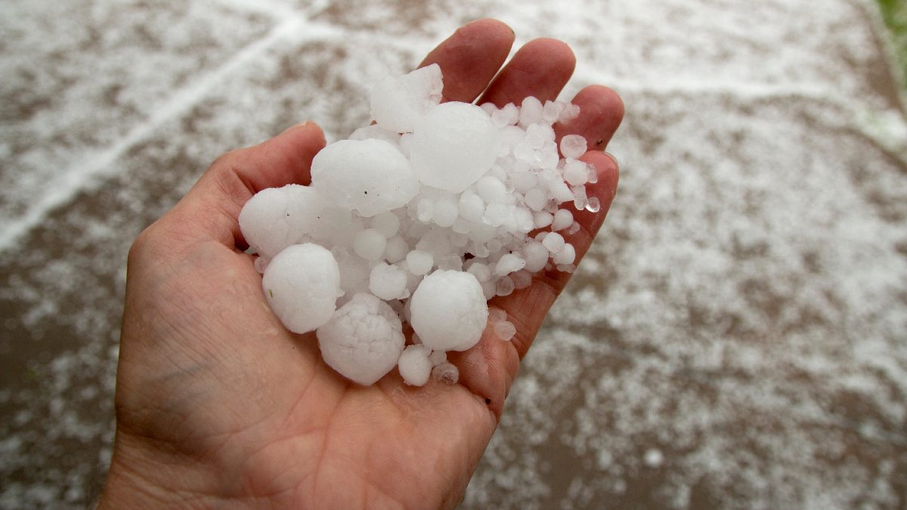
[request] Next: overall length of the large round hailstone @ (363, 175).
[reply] 1.1 inches or so.
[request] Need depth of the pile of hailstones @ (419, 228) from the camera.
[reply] About 9.7 inches from the camera.
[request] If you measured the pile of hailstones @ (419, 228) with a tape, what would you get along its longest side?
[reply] Maybe 3.8 inches.
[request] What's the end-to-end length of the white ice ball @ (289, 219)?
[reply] I'd guess 1.1 inches.
